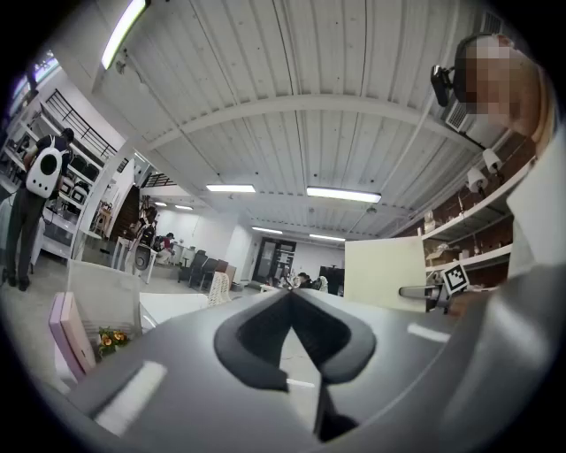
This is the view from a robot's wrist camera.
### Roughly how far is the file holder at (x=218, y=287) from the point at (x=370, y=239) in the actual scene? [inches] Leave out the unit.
191.5

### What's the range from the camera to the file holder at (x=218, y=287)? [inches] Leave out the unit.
36.3

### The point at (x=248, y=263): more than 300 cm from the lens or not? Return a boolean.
True

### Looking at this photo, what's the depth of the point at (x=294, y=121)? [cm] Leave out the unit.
142.2

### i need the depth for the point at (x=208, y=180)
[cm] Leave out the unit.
311.2

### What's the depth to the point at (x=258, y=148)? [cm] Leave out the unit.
195.4

